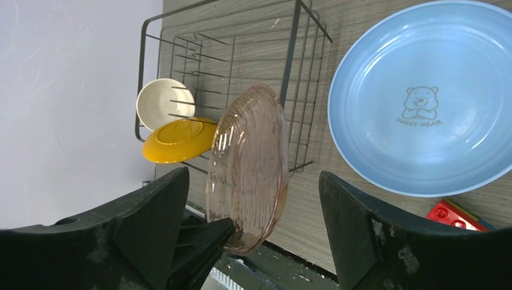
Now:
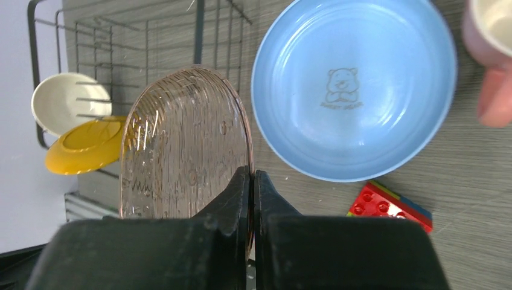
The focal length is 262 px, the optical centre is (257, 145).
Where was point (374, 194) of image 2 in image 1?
[449, 211]
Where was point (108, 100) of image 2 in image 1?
[193, 103]
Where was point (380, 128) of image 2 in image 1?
[459, 148]
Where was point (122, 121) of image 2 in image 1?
[203, 122]
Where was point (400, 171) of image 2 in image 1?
[479, 192]
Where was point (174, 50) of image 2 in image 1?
[256, 62]
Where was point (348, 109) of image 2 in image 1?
[425, 126]
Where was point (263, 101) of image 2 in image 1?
[338, 113]
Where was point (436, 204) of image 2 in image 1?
out of view
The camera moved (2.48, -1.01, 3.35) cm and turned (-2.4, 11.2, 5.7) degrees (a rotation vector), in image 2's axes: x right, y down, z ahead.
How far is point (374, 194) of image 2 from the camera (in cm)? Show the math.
In image 1: (449, 211)
Lens distortion: small
With the camera's turn undone = (449, 211) rotated by (2.4, -11.2, -5.7) degrees = (383, 178)
Shift in y = 178 - 194 = -16 px
Pixels from centre = 178 - 145 = 33 px
Depth = (focal length * move down - pixels from centre * move ahead) / shift = (262 * (-1.01) - 33 * 3.35) / (-16) = (-264.62 - 110.55) / (-16) = -375.17 / (-16) = 23.4 cm
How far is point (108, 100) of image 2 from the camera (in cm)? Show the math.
In image 1: (193, 103)
Lens distortion: small
With the camera's turn undone = (193, 103) rotated by (2.4, -11.2, -5.7) degrees = (130, 98)
Shift in x = 130 - 108 = 22 px
Pixels from centre = 130 - 257 = -127 px
Depth = (focal length * move right - pixels from centre * move ahead) / shift = (262 * 2.48 - (-127) * 3.35) / 22 = (649.76 - (-425.45)) / 22 = 1075.21 / 22 = 48.9 cm
